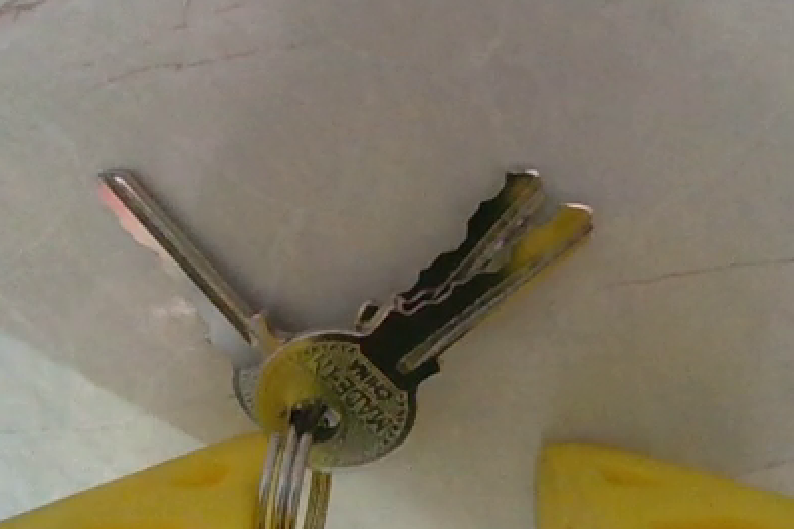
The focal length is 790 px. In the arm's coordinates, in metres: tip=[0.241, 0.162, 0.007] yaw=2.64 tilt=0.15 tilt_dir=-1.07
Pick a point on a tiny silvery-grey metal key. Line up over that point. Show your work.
Tiny silvery-grey metal key: at (364, 375)
Going straight down, the gripper lands at: (415, 465)
Offset right in the image ≈ -0.004 m
Offset up in the image ≈ 0.016 m
Image right, in the arm's axes = (cos(yaw), sin(yaw)) = (cos(2.64), sin(2.64)) = (-0.877, 0.481)
Image up, in the arm's axes = (-sin(yaw), cos(yaw)) = (-0.481, -0.877)
Move = offset right × image right + offset up × image up = -0.004 × (-0.877, 0.481) + 0.016 × (-0.481, -0.877) = (-0.004, -0.016) m
New position = tip + move = (0.241, 0.162) + (-0.004, -0.016) = (0.237, 0.146) m
Length of the move = √((-0.004)² + (-0.016)²) = 0.016 m
Lined up to begin with (within 0.02 m)? 0.016 < 0.02, so yes
